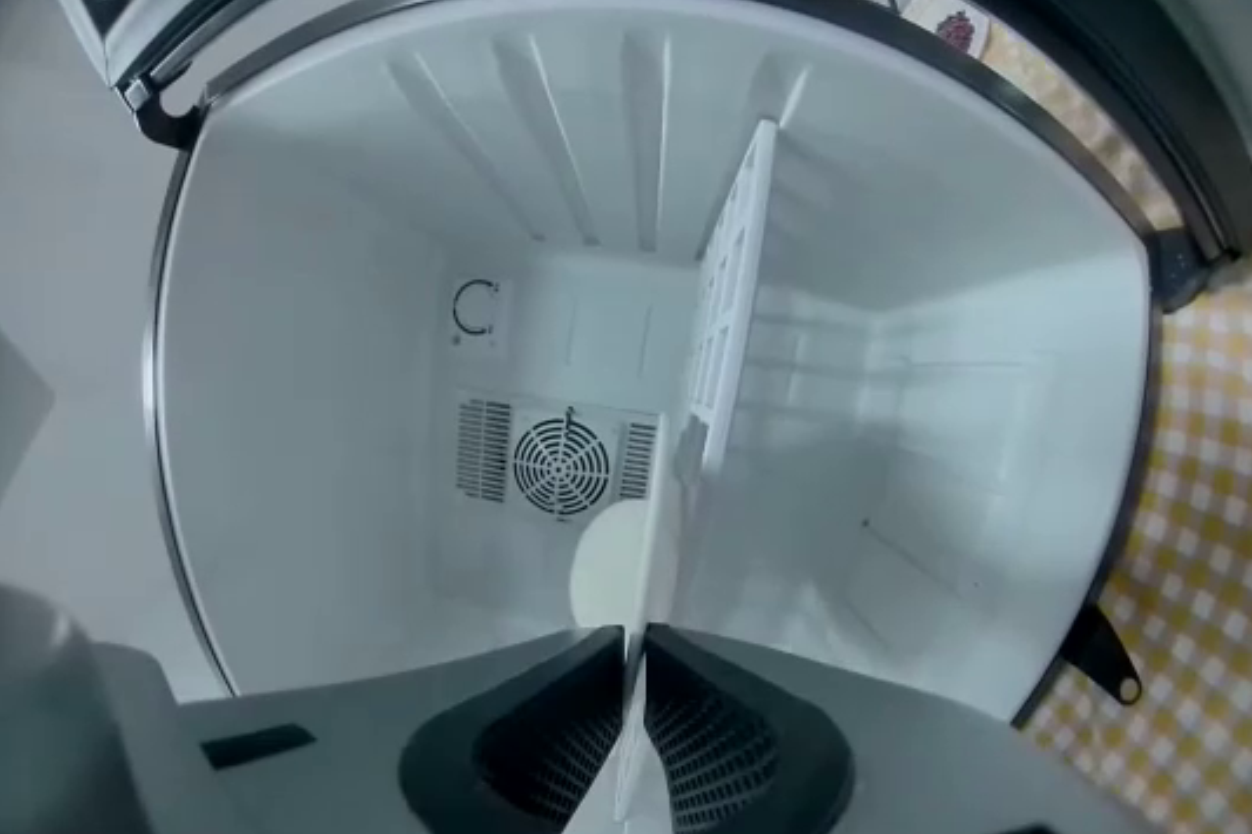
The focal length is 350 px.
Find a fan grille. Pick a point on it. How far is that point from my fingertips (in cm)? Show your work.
Where the fingertips would meet: at (608, 622), depth ~ 10.7 cm
Fan grille: at (562, 466), depth ~ 28.3 cm
Forward = object depth - fingertip depth = 28.3 - 10.7 = 17.6 cm
Right of the fingertips ~ -4.8 cm
Down from the fingertips ~ -4.4 cm
Distance = sqrt(forward**2 + right**2 + down**2) = sqrt(17.6**2 + (-4.8)**2 + (-4.4)**2) = 18.8 cm
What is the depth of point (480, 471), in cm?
29.6
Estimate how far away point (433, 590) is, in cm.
32.2
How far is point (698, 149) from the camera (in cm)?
11.6
